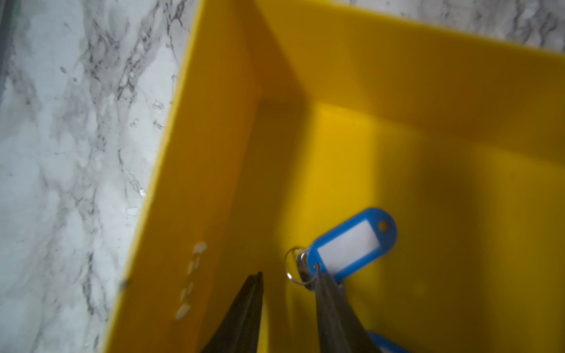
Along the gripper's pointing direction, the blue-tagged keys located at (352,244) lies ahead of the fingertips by 15 millimeters.
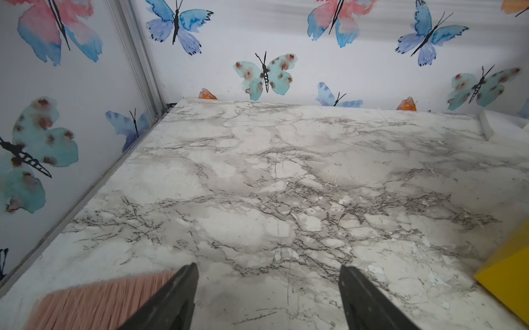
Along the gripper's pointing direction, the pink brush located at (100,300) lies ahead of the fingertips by 34 millimeters.
